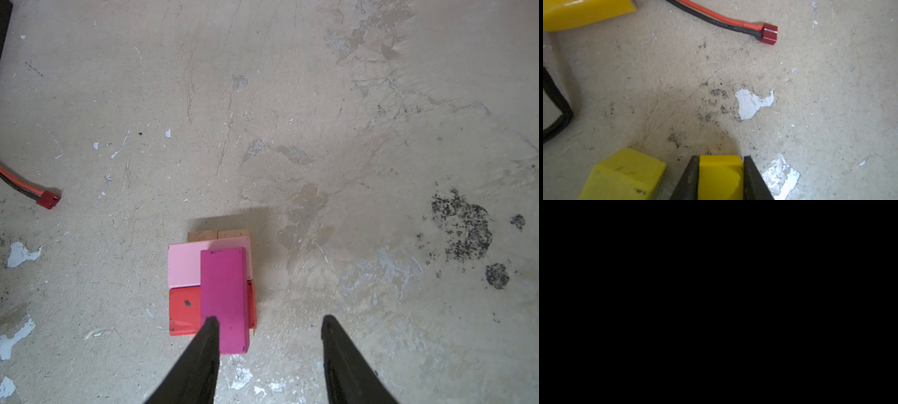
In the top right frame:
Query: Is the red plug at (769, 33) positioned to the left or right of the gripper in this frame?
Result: right
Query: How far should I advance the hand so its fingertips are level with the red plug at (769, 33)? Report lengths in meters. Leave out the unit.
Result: 0.049
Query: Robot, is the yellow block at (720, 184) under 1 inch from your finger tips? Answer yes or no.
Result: yes
